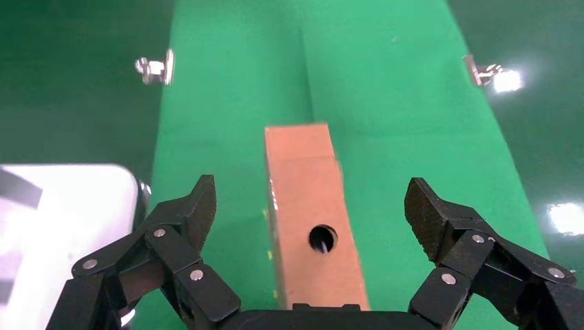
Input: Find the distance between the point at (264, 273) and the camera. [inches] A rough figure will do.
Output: 17 in.
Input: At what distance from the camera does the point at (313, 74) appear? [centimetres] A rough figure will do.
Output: 58 cm.
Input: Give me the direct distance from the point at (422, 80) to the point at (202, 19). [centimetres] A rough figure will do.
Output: 48 cm.
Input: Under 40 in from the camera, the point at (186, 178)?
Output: Yes.
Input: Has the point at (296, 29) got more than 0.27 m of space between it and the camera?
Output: Yes.
